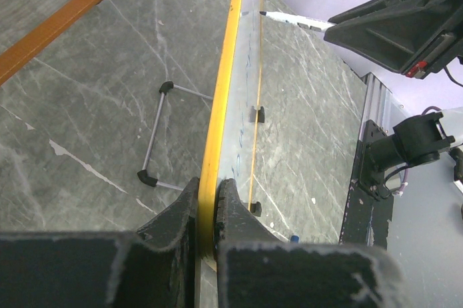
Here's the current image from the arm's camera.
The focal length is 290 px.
> how far forward must the claw go to be level with the marker
7.2in
> If the gripper were to line up with the marker, would it shift left or right?
Right
